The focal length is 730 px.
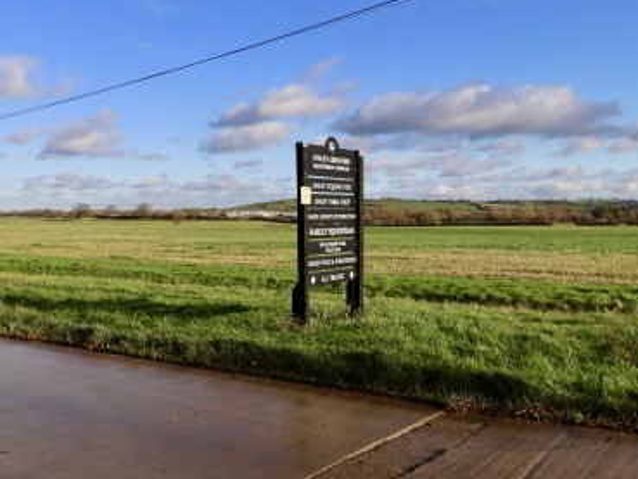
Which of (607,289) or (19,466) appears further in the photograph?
(607,289)

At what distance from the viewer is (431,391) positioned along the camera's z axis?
6451 mm

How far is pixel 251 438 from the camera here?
5251 millimetres

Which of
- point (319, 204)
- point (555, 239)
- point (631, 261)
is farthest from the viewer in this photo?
point (555, 239)

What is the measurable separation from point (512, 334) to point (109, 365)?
4.37 m

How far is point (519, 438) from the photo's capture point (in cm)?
529

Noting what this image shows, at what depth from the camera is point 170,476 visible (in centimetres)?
445

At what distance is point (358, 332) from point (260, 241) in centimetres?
4097

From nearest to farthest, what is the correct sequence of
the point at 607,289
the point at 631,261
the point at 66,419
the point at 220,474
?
the point at 220,474
the point at 66,419
the point at 607,289
the point at 631,261

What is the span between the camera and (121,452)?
4.89m

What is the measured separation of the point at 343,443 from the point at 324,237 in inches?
176

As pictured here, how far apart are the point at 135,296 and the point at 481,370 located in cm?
735

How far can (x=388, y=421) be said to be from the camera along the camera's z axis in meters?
5.74

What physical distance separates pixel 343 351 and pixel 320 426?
1899 millimetres

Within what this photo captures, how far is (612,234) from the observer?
66.9 meters

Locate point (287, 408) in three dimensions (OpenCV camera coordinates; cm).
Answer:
(-27, 140, 608)

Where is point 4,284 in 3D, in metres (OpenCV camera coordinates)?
(-6.81, 0.98, 15.44)

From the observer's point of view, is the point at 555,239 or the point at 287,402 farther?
the point at 555,239

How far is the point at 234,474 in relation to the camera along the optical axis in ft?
14.7

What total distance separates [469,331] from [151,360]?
3585 millimetres

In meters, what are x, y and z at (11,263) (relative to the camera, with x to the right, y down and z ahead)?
(-10.44, 0.83, 24.17)

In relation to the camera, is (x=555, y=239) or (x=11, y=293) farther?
(x=555, y=239)

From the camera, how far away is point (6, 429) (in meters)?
5.36
